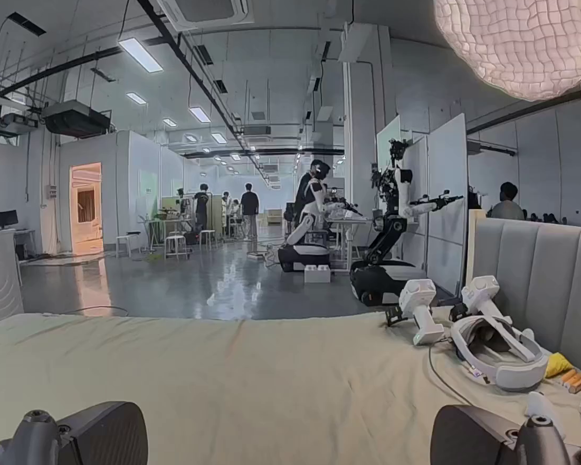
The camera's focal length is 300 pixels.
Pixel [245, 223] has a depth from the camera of 6.922 m.
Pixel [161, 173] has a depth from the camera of 7.037 m.
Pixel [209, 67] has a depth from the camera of 6.697 m.
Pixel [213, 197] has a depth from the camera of 6.709 m.
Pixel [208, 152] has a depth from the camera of 7.063 m.
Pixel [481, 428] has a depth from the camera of 0.064 m.
